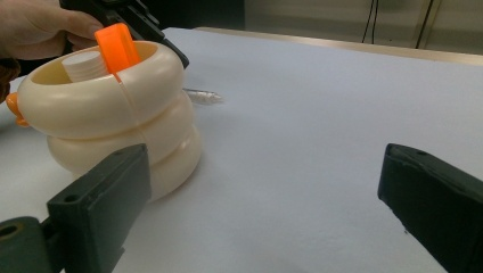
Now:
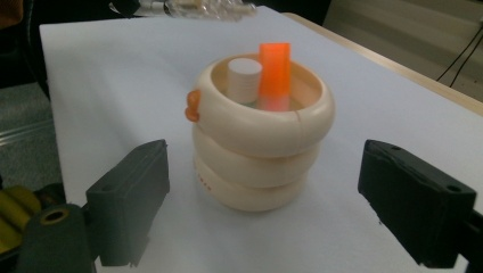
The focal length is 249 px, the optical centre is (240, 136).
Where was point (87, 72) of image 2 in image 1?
out of view
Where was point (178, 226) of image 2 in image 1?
hidden
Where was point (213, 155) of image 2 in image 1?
[64, 155]
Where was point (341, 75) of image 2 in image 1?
[243, 59]
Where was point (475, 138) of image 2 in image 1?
[370, 69]
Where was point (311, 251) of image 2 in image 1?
[217, 222]
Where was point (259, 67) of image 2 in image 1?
[95, 54]
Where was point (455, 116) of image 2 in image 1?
[350, 58]
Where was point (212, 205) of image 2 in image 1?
hidden
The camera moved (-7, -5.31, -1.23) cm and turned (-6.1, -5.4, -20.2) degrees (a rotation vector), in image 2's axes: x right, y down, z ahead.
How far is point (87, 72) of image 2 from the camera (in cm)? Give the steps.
Same point in image 1: out of view, so can't triangulate
Estimated depth ≈ 34.6 cm
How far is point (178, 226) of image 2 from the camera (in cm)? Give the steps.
Same point in image 1: hidden, so can't triangulate
Estimated depth ≈ 19.0 cm
